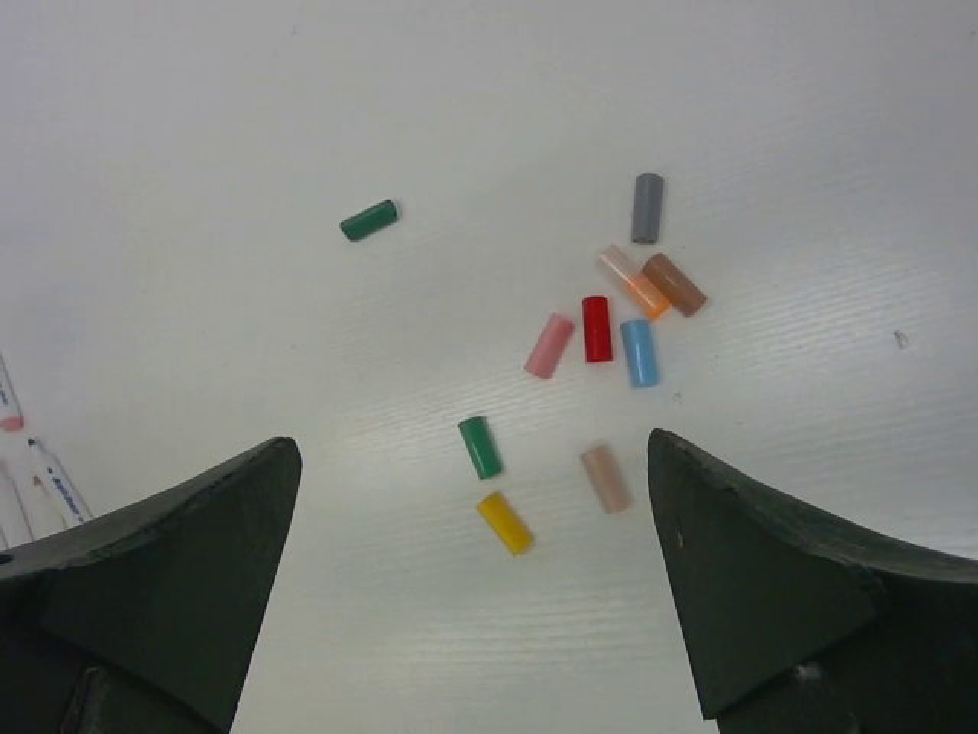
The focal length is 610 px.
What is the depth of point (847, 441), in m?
0.249
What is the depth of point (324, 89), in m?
0.351
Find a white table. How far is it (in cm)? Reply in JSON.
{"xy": [228, 121], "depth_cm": 37.5}
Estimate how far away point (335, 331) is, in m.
0.338
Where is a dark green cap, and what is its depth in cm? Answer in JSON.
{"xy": [370, 220], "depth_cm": 32.7}
